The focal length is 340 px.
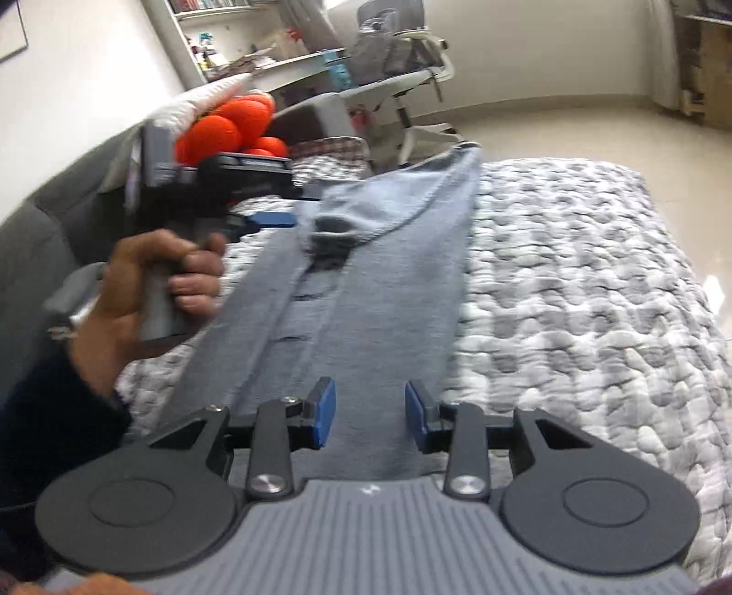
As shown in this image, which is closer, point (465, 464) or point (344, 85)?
point (465, 464)

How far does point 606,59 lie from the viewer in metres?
1.324

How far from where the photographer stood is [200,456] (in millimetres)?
62

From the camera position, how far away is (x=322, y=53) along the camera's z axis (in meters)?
1.549

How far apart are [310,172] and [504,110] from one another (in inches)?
71.06

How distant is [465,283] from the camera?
240mm

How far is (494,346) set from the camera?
0.194m

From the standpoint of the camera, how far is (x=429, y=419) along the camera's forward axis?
0.095 meters

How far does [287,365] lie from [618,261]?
26.3 centimetres

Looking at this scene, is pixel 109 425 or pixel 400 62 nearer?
pixel 109 425

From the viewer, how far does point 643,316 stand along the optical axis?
0.536ft

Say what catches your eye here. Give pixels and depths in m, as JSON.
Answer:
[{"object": "grey knit garment", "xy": [366, 298], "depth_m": 0.258}, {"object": "quilted grey bedspread", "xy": [595, 284], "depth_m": 0.197}]

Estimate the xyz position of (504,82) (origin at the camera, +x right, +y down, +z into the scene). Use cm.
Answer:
(90.1, -145.4, 175.6)

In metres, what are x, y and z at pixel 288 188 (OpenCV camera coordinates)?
(-0.072, -0.105, 0.293)

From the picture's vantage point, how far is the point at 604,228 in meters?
0.233

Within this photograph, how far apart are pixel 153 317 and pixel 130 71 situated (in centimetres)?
153.0

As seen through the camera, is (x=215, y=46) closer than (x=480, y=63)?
Yes

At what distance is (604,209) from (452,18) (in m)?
2.188
